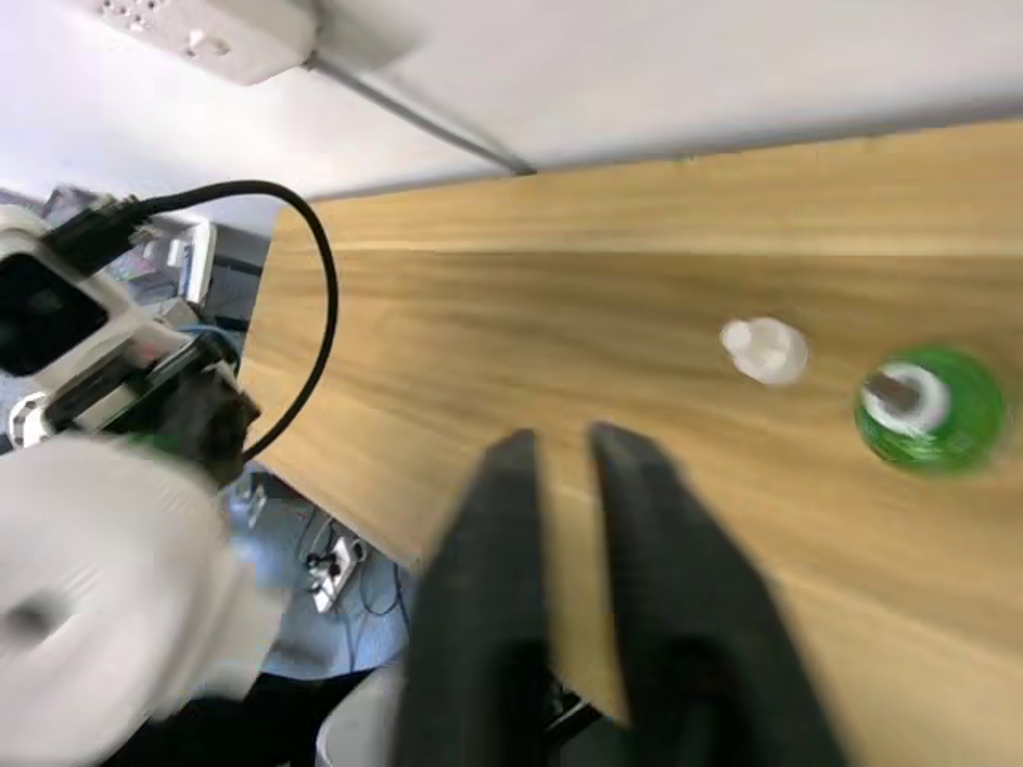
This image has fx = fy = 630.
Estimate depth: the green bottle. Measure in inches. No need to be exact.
9 in.
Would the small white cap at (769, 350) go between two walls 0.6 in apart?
No.
